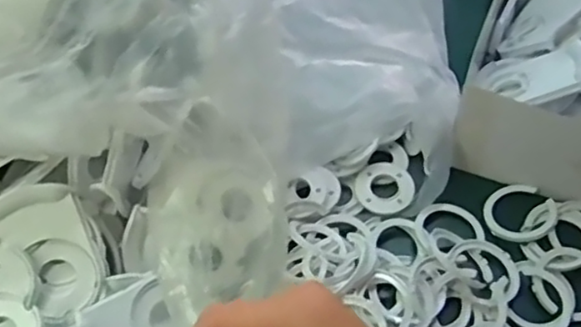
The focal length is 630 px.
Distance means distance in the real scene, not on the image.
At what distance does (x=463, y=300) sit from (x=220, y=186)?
182 millimetres

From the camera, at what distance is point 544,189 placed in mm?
463

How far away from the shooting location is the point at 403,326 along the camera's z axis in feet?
1.292

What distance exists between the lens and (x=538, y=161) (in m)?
0.441

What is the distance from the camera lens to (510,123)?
0.423 meters

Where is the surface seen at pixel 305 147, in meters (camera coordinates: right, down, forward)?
(0.011, -0.012, 0.454)

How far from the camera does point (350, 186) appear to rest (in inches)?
19.06

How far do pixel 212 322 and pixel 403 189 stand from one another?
0.241 metres

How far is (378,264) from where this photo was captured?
16.64 inches

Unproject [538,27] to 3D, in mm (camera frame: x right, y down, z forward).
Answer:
(203, -111, 504)

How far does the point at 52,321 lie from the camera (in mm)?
401

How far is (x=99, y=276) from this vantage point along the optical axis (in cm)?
40.2

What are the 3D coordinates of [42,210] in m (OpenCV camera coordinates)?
(-0.152, 0.029, 0.398)

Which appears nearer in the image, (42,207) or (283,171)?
(42,207)

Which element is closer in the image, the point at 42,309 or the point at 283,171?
the point at 42,309

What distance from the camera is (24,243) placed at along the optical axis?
15.71 inches

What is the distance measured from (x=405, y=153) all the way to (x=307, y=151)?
89 mm

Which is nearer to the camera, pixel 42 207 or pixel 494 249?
pixel 42 207

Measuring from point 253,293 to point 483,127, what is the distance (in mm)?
198

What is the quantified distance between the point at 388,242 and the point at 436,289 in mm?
67

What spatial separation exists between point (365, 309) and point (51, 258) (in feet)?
0.653
